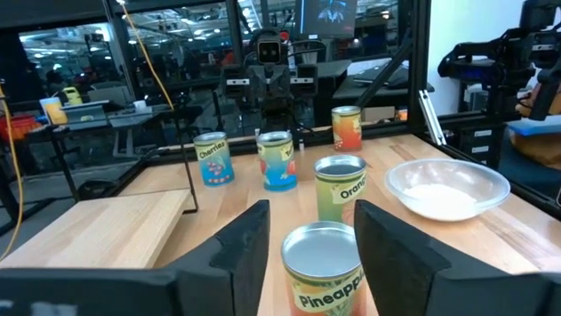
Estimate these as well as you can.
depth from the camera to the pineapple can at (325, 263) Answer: ~205 millimeters
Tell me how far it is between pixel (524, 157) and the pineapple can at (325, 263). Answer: ~1478 millimeters
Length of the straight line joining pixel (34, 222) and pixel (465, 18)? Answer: ~3658 millimeters
